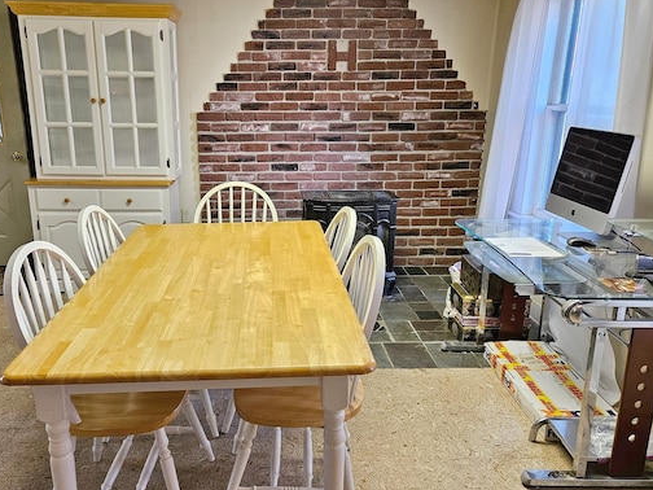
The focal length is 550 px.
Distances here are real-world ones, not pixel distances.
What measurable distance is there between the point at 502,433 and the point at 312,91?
2.57 m

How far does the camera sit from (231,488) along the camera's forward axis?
165cm

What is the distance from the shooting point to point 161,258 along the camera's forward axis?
6.59ft

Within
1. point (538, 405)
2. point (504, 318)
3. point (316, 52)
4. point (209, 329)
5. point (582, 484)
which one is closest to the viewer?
point (209, 329)

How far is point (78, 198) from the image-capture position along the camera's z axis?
11.4ft

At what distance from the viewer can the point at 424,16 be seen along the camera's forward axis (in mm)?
3816

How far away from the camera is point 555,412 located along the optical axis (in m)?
2.29

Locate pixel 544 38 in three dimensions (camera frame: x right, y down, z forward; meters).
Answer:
(1.20, -1.15, 3.14)

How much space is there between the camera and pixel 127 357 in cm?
127

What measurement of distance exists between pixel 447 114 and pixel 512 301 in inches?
62.9

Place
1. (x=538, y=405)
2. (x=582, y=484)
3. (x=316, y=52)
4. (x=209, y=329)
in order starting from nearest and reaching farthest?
(x=209, y=329) → (x=582, y=484) → (x=538, y=405) → (x=316, y=52)

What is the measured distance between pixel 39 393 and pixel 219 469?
93 centimetres

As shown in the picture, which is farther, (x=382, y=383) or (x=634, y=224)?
(x=382, y=383)

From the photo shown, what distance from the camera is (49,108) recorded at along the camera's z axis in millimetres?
3430

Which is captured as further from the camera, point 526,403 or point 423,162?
point 423,162

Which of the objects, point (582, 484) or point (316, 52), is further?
point (316, 52)

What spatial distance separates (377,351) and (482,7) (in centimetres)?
250

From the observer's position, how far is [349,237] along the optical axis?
2187mm

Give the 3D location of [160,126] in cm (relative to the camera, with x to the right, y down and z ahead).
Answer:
(-107, -76, 347)

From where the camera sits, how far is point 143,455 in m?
2.03

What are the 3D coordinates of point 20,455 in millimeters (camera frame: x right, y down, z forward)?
(-1144, 786, 1998)

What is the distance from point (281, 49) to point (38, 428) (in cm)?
277

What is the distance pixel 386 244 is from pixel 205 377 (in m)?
2.51
